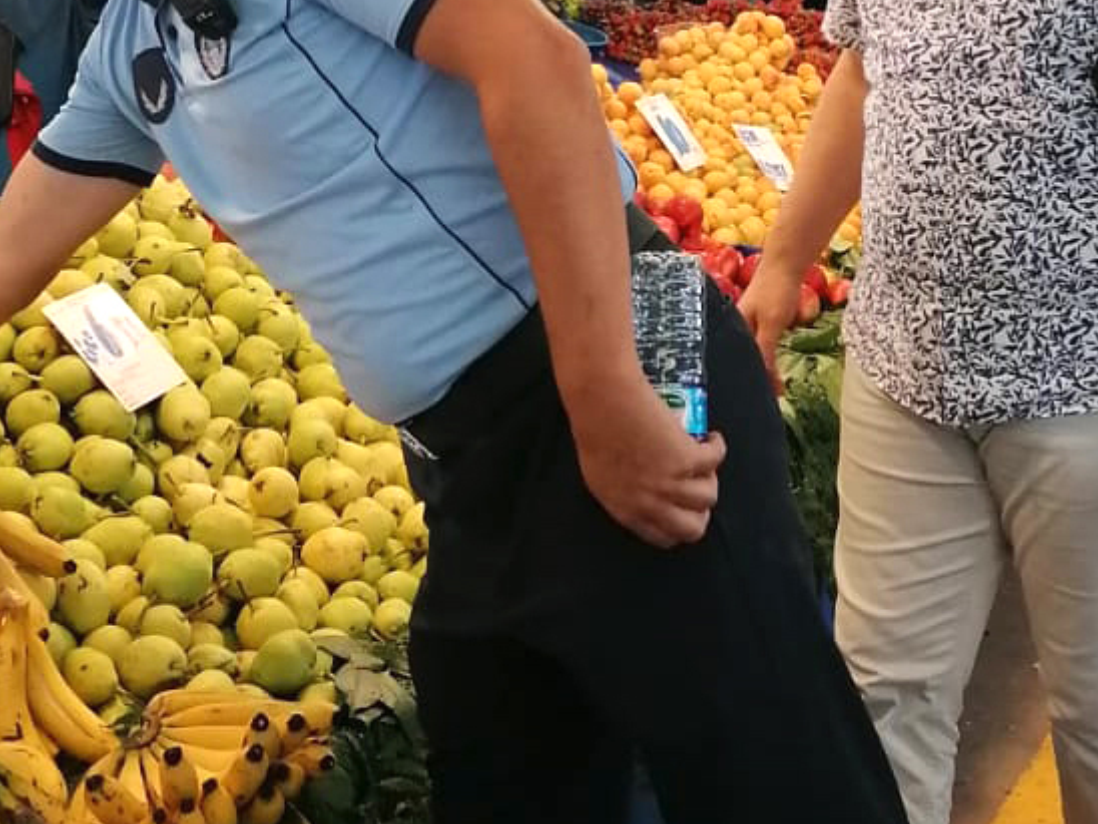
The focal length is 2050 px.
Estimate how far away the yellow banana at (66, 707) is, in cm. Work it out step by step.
Endpoints: (27, 639), (114, 751)
Real size ~ 15.0 cm
Apparent size = sqrt((114 - 27)**2 + (751 - 639)**2) = 142 px
Depth = focal length * real size / apparent size = 2050 * 15.0 / 142 = 216.5 cm
